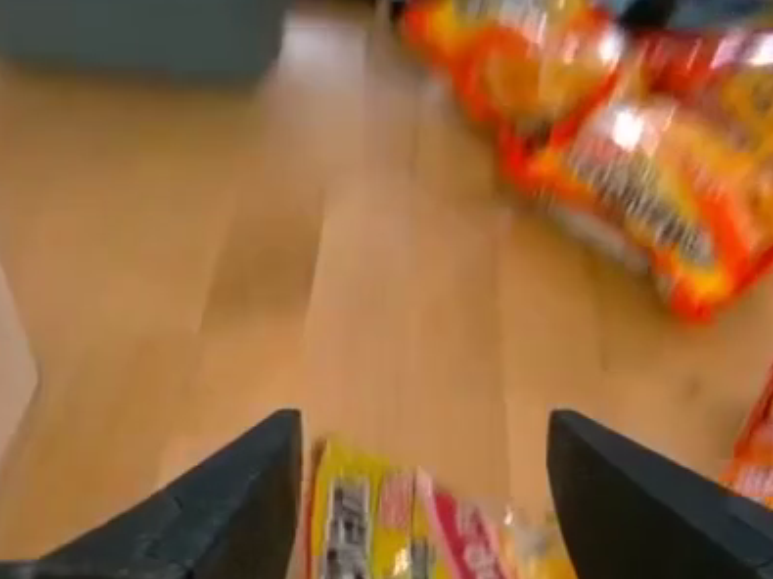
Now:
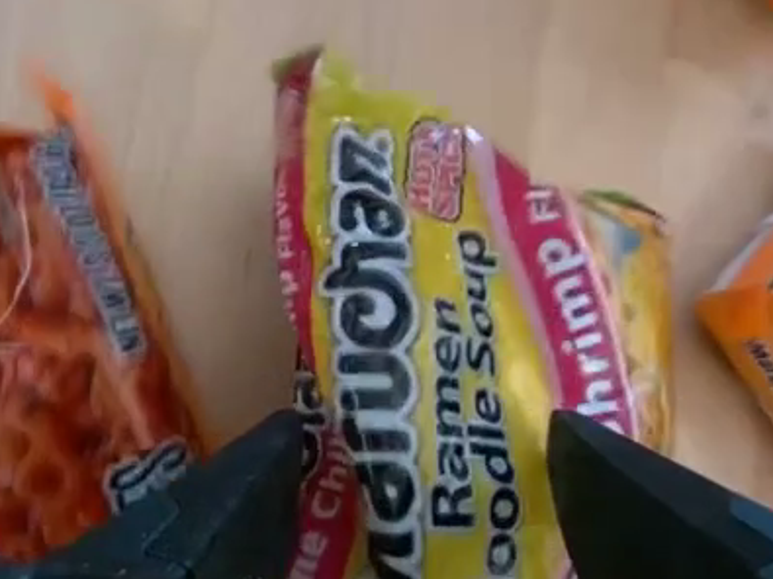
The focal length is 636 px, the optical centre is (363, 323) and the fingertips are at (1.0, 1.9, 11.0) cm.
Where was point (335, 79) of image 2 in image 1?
[336, 449]
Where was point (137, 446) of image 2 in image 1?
out of view
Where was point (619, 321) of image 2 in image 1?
out of view
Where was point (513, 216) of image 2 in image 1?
[447, 529]
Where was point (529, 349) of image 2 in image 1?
out of view
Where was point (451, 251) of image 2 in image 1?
[401, 552]
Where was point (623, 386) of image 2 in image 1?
out of view
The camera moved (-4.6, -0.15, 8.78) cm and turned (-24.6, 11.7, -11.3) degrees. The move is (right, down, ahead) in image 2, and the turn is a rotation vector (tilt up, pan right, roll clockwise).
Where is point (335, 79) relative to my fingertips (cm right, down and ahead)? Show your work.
Match in image 1: (336, 449)
Lens distortion: small
Without the rotation = (336, 449) rotated by (24.6, -11.7, 11.3) degrees = (203, 150)
Parallax in x = 203 - 335 = -132 px
Pixels from centre = 203 - 363 = -160 px
Depth = (focal length * move right - pixels from centre * move ahead) / parallax = (636 * (-4.6) - (-160) * 8.78) / (-132) = (-2925.6 - (-1404.8)) / (-132) = -1520.8 / (-132) = 11.5 cm
Right of the camera = (x - centre x) * depth / focal length = (335 - 363) * 11.5 / 636 = -0.5 cm
Down from the camera = (y - centre y) * depth / focal length = (79 - 323) * 11.5 / 636 = -4.4 cm
Offset = (right, down, depth) - fingertips = (-0.5, -4.4, 11.5) - (1.0, 1.9, 11.0) = (-1.5, -6.3, 0.5) cm
Between the fingers? no
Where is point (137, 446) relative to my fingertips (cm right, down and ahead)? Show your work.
Match in image 1: out of view, so can't triangulate
Estimated depth ~ 10.1 cm
Right of the camera = (x - centre x) * depth / focal length = (137 - 363) * 10.1 / 636 = -3.6 cm
Down from the camera = (y - centre y) * depth / focal length = (446 - 323) * 10.1 / 636 = 2.0 cm
Offset = (right, down, depth) - fingertips = (-3.6, 2.0, 10.1) - (1.0, 1.9, 11.0) = (-4.6, 0.1, -0.9) cm
Between the fingers? maybe
